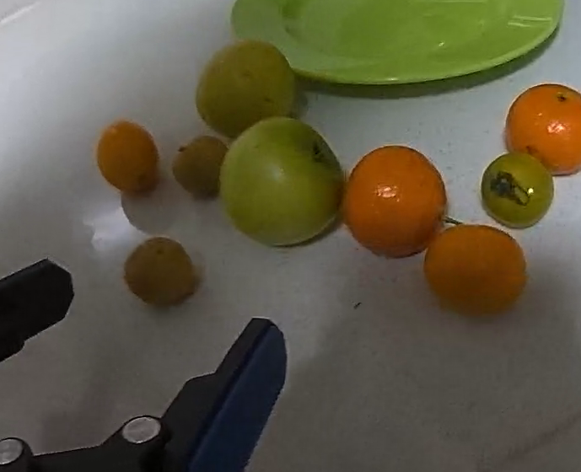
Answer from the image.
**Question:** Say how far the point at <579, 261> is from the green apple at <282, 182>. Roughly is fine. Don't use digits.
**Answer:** one hundred twenty-one millimetres

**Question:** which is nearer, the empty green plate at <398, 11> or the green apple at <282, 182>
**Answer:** the green apple

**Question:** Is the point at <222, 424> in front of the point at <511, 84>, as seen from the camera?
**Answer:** yes

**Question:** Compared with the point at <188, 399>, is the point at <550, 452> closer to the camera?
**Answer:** no

